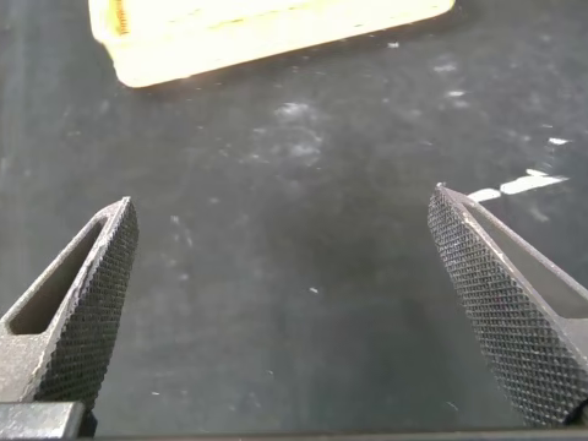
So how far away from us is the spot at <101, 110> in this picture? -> 43.1cm
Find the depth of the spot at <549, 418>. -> 8.1cm
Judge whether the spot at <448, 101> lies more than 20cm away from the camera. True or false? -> true
